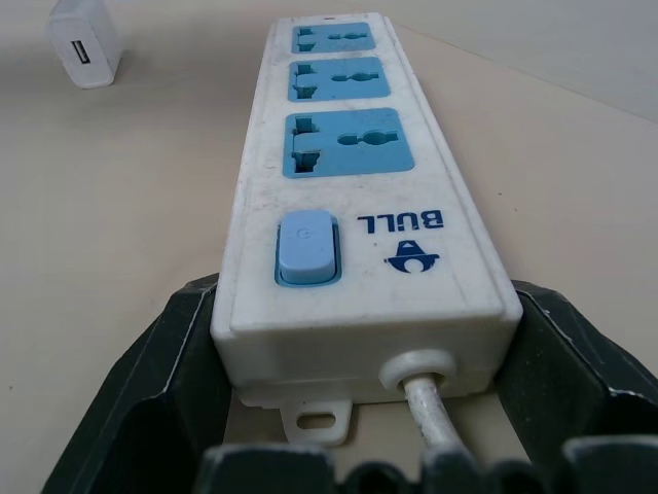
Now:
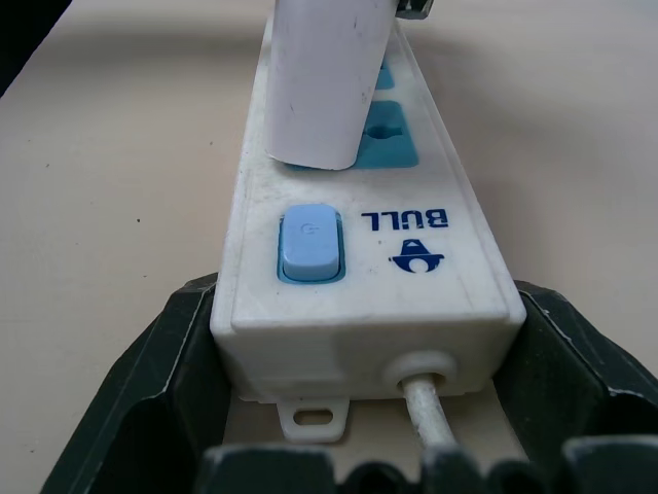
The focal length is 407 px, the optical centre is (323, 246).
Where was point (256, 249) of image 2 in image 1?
moved
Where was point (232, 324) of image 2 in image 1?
moved
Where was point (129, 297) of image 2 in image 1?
out of view
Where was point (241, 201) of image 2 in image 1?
moved
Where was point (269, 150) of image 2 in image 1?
moved
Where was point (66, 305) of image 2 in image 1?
out of view
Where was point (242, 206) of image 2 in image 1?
moved
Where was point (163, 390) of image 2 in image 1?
on the gripper
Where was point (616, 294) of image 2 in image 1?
hidden
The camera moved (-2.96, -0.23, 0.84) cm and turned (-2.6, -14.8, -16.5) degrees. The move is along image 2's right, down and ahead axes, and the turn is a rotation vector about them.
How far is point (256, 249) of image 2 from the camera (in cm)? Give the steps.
Match in image 1: it moved, so can't triangulate
Depth by eye ~ 7.9 cm
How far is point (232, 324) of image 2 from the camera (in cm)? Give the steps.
Match in image 1: it moved, so can't triangulate
Depth by eye ~ 6.8 cm
